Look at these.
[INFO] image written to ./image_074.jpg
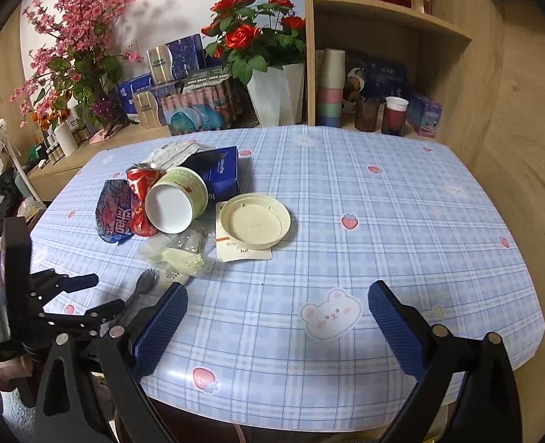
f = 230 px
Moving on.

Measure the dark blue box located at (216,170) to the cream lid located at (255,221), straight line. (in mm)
117 mm
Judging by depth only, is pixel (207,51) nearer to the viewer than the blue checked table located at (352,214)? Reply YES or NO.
NO
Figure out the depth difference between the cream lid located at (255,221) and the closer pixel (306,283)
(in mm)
57 mm
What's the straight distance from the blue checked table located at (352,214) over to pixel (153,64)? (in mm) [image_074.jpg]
850 mm
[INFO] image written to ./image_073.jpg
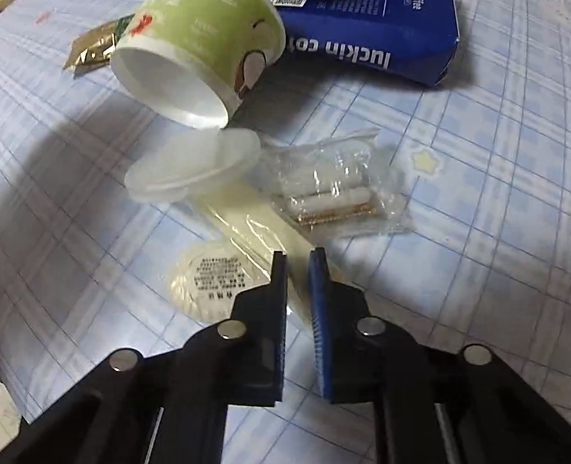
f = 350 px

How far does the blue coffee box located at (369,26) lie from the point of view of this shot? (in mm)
156 mm
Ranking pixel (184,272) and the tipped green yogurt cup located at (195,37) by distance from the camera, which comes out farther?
pixel (184,272)
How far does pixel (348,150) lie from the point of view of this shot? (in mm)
156 mm
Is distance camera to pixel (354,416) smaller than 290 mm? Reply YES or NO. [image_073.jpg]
YES
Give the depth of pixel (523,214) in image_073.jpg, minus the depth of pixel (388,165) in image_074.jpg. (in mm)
-258 mm
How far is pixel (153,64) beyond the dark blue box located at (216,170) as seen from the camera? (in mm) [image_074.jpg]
245 mm
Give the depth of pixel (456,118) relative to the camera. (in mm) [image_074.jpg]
424 mm
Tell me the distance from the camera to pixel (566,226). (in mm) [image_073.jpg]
144 mm
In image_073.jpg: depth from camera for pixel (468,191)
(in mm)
159 mm
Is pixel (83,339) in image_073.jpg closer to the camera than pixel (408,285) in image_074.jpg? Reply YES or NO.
YES
